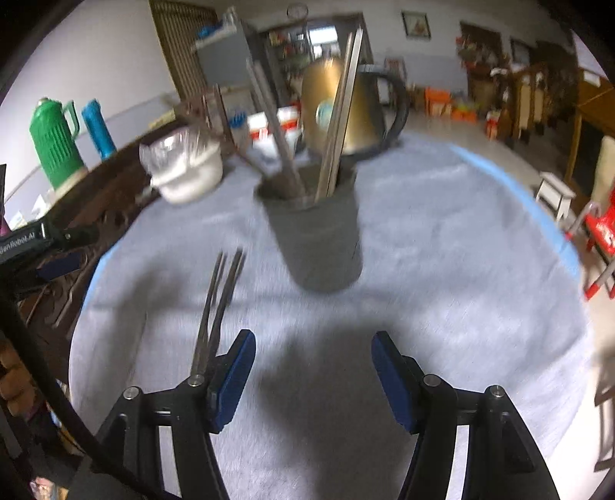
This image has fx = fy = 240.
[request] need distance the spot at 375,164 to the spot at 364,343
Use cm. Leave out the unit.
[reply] 33.6
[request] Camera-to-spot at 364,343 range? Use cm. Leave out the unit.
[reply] 17.8
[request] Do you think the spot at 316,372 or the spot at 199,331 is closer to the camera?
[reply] spot at 316,372
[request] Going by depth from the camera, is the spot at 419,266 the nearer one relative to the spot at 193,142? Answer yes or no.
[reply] Yes
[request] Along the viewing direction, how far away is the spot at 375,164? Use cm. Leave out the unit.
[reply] 38.8
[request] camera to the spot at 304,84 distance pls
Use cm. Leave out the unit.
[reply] 33.5
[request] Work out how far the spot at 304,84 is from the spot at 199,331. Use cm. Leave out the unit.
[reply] 43.5
